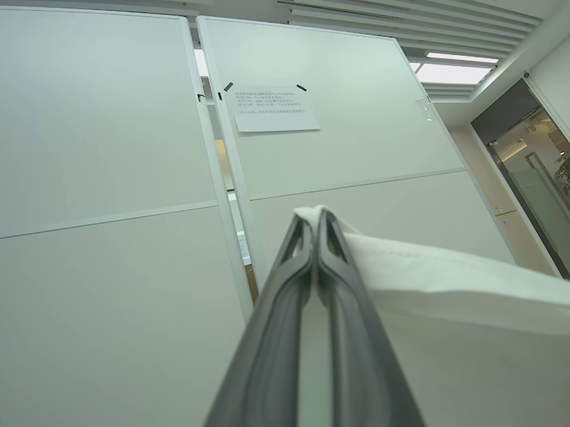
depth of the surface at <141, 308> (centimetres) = 68.9
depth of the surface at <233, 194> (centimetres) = 86.8
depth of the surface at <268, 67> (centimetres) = 103.0
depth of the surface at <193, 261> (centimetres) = 75.5
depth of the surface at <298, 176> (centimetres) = 91.1
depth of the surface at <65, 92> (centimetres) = 82.5
